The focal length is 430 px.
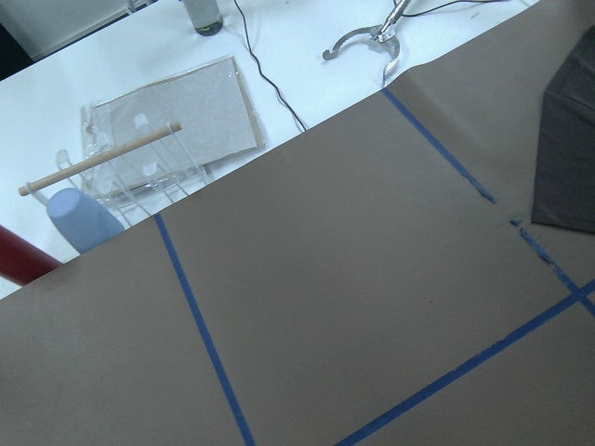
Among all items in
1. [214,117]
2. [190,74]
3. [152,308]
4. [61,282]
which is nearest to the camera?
[152,308]

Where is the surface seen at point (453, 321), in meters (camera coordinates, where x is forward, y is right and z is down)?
(0.503, 0.180, 0.112)

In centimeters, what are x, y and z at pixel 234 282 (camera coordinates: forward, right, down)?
(57.7, -8.4, 7.5)

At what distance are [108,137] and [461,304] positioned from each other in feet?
2.429

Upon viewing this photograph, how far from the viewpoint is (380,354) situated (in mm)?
500

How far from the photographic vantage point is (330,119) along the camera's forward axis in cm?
67.6

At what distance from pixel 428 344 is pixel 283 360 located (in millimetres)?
170

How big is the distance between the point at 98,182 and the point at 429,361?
63.6 centimetres

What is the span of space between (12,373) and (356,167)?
0.544m

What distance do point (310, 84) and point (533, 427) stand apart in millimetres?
683

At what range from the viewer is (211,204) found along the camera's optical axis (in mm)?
642

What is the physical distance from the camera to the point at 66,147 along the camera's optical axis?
898 mm

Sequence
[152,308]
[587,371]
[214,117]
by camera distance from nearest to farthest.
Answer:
[587,371], [152,308], [214,117]

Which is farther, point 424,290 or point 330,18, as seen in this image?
point 330,18

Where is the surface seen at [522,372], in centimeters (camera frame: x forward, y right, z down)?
(46.5, 24.2, 15.8)

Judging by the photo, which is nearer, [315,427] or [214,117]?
[315,427]

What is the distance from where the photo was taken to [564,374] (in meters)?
0.457

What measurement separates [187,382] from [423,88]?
54.1 cm

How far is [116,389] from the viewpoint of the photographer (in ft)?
1.757

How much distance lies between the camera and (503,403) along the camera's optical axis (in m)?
0.455

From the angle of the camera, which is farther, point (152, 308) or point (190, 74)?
point (190, 74)

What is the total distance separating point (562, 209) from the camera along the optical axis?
543 millimetres

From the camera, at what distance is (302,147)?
2.166 ft
